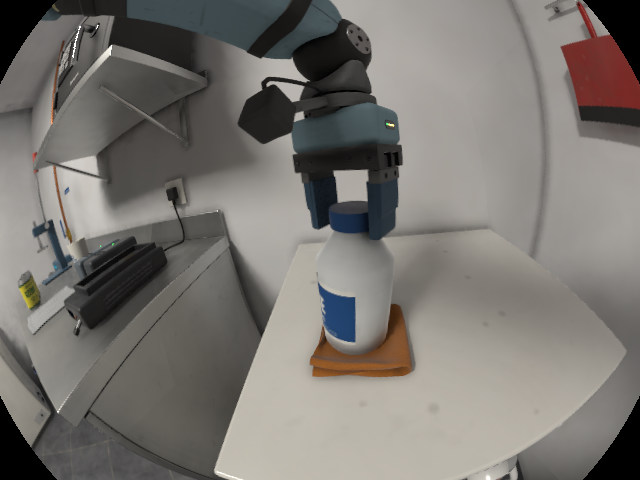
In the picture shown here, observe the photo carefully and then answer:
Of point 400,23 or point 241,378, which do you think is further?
point 241,378

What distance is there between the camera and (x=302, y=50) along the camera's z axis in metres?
0.13

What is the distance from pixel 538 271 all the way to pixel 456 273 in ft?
0.72

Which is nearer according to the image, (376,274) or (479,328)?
(376,274)

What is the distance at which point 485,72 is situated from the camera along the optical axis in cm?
35.0

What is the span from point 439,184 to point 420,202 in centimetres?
7.5

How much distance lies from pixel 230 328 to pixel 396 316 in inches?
19.54

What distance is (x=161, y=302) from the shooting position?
0.32 m

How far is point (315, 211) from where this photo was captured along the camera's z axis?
0.22 meters

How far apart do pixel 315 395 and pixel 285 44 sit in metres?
0.34

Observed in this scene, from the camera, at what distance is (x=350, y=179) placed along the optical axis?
0.53 m

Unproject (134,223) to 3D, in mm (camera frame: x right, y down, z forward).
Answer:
(-746, -66, 634)

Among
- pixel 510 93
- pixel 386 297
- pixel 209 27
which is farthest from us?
pixel 510 93

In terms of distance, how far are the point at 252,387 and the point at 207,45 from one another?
813mm

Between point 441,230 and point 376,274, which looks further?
point 441,230

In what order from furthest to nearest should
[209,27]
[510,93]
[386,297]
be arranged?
[510,93] > [386,297] > [209,27]

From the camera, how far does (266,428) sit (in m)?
0.15

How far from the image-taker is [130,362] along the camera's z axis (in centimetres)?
21.4

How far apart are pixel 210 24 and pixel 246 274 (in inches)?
25.91

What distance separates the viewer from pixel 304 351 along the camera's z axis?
0.840ft

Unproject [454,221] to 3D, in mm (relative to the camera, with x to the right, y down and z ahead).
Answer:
(391, -54, 538)

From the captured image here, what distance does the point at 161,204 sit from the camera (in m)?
0.59

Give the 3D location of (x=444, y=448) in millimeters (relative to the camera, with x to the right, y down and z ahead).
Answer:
(114, 191, 104)
